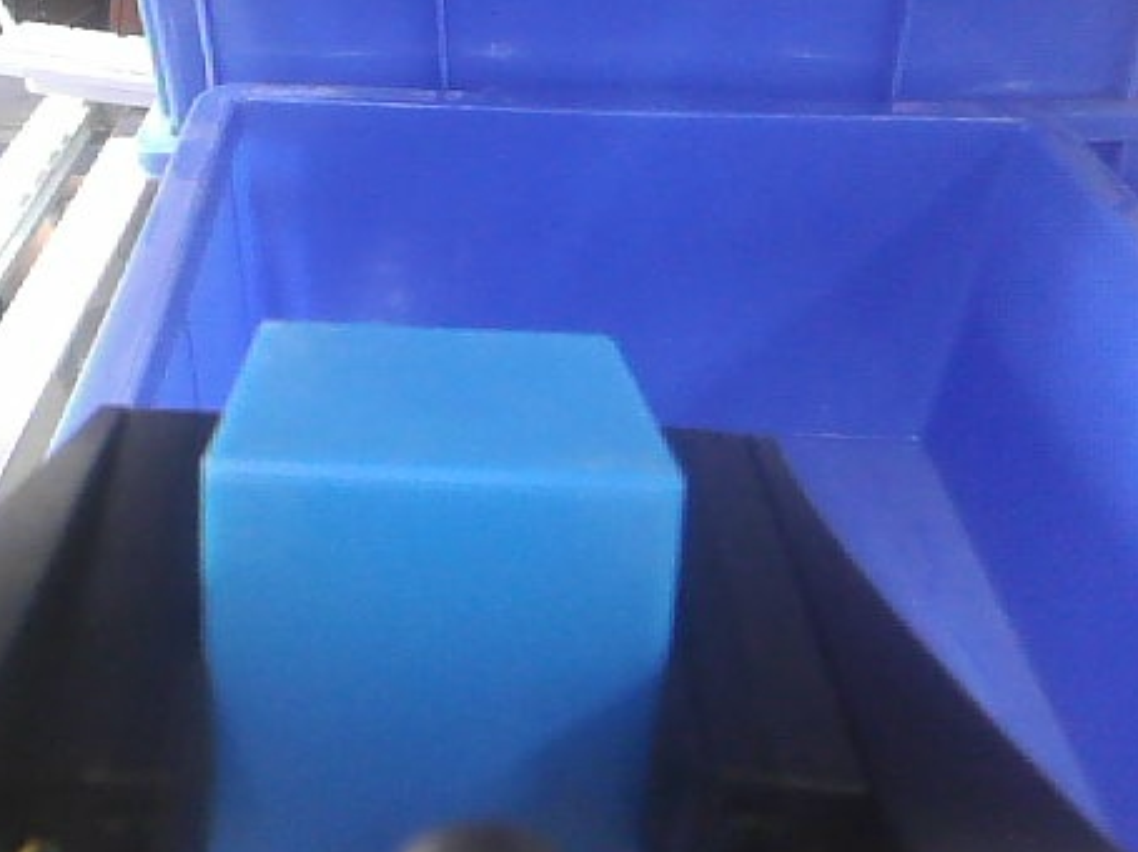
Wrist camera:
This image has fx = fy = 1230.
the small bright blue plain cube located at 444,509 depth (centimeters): 9
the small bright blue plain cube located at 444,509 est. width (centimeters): 3
